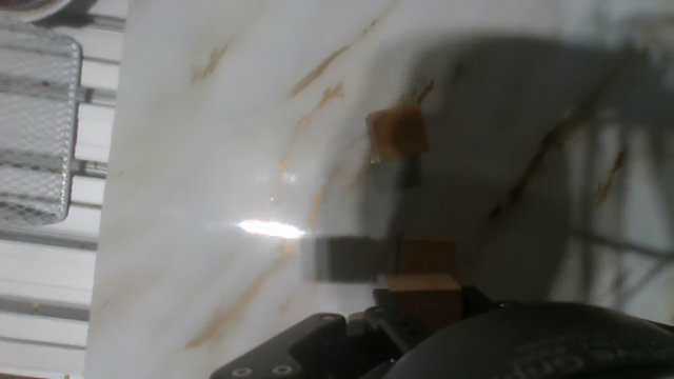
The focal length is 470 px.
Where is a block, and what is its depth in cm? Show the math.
Pixel: (396, 127)
Edges: (372, 139), (423, 127)
Size in the image = √((423 − 372)² + (139 − 127)²) = 52 px
Real size ≈ 3.1 cm
Distance = focal length × real size ÷ size in the image = 470 × 3.1 ÷ 52 = 28.0 cm
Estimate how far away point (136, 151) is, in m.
0.301
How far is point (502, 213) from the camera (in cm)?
31.2
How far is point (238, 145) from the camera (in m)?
0.303
